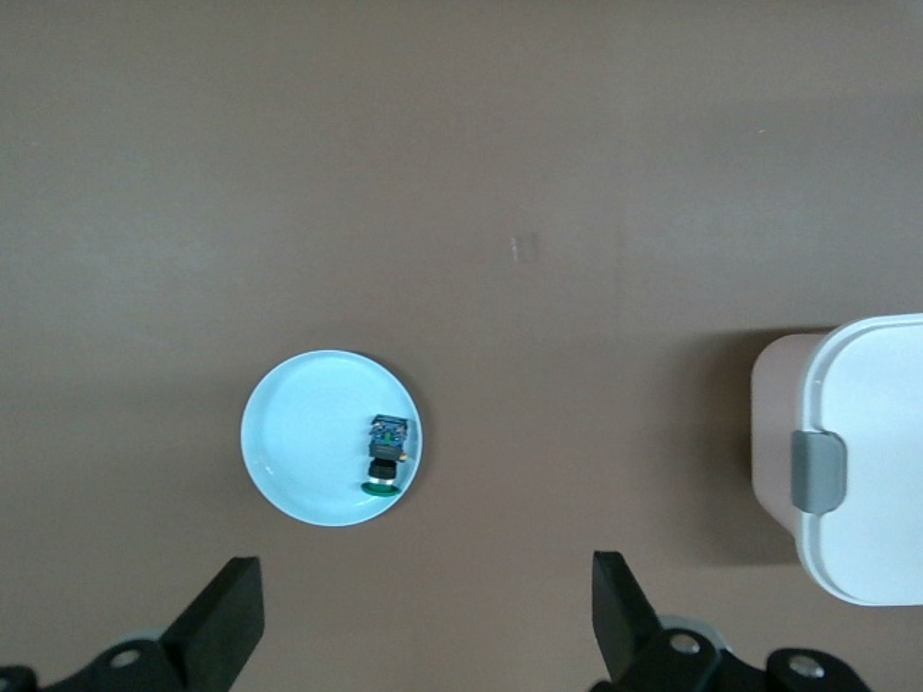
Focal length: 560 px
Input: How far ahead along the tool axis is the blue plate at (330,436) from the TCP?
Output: 419 mm.
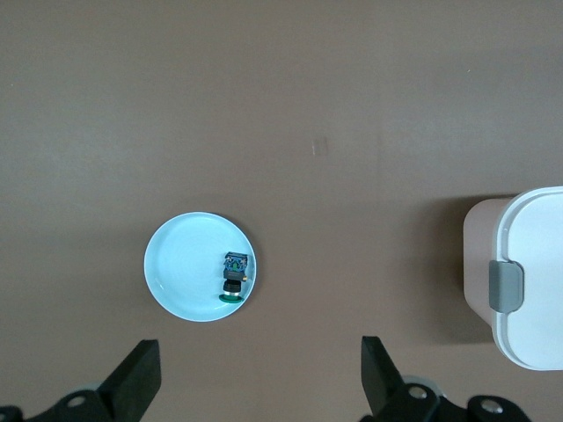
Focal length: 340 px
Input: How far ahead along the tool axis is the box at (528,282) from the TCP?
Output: 248 mm.
